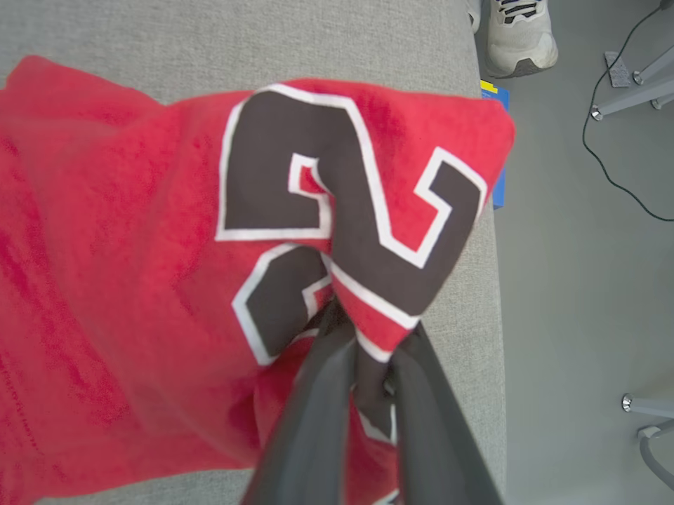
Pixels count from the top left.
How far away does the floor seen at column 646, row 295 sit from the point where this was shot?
89 centimetres
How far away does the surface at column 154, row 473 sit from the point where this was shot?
15 centimetres
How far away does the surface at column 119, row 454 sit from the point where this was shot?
15 centimetres
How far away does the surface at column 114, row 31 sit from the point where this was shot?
18 centimetres
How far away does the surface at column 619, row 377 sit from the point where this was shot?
84 centimetres
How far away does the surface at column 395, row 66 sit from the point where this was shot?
24 centimetres
